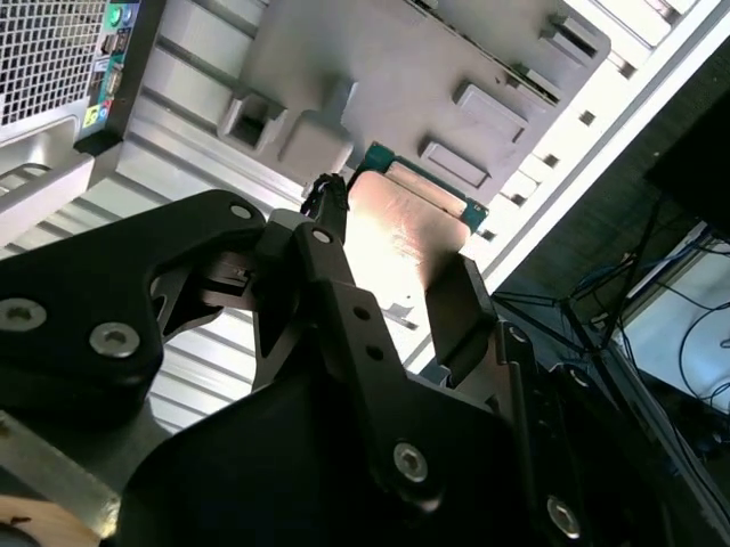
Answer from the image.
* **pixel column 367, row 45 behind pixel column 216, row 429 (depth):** 25.0 centimetres
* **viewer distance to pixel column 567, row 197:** 37.5 centimetres
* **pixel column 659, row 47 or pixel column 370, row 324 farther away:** Pixel column 659, row 47
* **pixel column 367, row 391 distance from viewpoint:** 7.2 centimetres
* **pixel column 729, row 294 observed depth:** 123.6 centimetres
